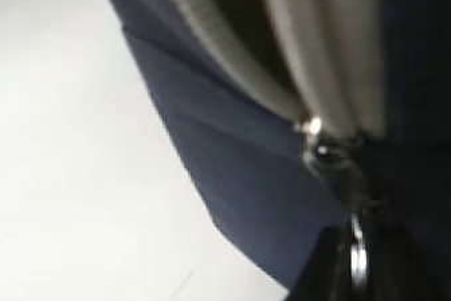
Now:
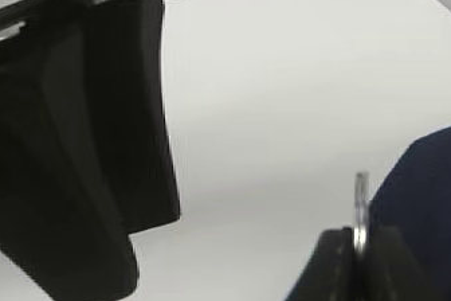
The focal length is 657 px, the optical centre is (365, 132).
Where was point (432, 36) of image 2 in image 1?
out of view
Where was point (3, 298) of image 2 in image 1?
out of view
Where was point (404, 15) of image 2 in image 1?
out of view
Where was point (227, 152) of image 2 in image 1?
out of view
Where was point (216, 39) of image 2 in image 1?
out of view
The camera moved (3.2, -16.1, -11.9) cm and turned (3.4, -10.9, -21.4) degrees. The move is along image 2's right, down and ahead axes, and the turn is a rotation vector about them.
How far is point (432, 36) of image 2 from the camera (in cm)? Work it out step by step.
Same point in image 1: out of view, so can't triangulate
Depth ~ 67.9 cm
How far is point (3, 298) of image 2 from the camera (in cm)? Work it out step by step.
Same point in image 1: out of view, so can't triangulate
Depth ~ 43.7 cm
